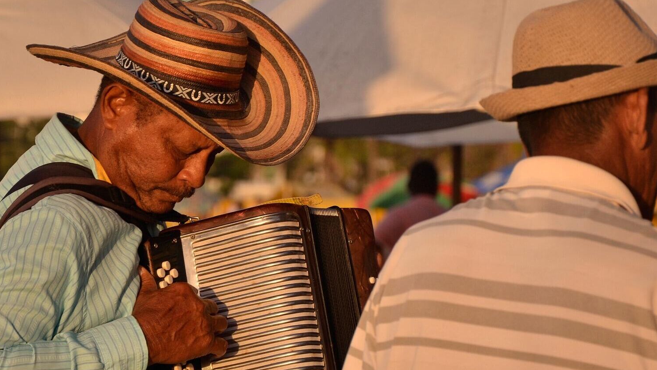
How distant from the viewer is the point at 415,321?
1592 millimetres

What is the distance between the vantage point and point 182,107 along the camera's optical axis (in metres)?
2.17

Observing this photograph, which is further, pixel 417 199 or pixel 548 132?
pixel 417 199

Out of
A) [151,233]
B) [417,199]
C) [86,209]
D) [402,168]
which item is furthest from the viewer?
[402,168]

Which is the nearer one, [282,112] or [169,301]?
[169,301]

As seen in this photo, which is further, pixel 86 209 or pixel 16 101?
pixel 16 101

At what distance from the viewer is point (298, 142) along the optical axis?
8.39ft

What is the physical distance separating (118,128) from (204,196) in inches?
1116

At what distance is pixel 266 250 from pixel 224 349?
0.96ft

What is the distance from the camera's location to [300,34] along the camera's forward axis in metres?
3.83

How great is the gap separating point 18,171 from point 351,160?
4040cm

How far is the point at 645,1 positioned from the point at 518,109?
208 centimetres

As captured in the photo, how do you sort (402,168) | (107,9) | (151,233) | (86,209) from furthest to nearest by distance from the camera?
(402,168) → (107,9) → (151,233) → (86,209)

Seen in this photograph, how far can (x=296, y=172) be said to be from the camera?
46.7m

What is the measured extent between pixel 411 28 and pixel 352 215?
1240 mm

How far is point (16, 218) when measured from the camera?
196 cm

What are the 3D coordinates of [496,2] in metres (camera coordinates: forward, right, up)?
(3.52, 0.65, 0.71)

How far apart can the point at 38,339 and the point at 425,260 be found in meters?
0.84

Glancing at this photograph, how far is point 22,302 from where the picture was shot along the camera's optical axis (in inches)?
72.3

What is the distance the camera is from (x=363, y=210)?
2.57 metres

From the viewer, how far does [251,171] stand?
149ft

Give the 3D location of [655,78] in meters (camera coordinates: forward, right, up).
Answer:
(1.51, 0.54, 0.18)

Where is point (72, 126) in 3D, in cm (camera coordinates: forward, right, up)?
(236, -66, 15)
